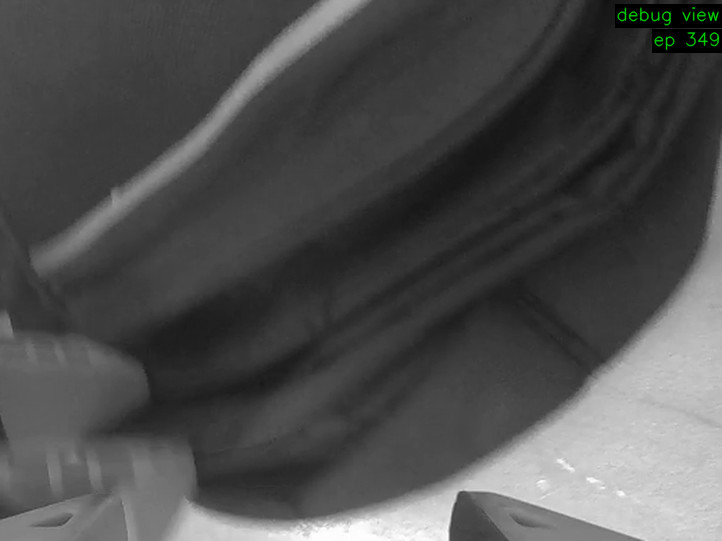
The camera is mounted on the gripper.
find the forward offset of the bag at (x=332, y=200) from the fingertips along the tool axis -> Only counting the approach direction, the bag at (x=332, y=200) is forward of the fingertip plane by 105 mm.
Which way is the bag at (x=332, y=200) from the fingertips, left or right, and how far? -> The side offset from the fingertips to the bag at (x=332, y=200) works out to 13 mm to the right.
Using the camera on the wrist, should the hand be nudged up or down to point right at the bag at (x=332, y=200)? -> In this camera frame, the fingers aim at the bag at (x=332, y=200) once they move up.
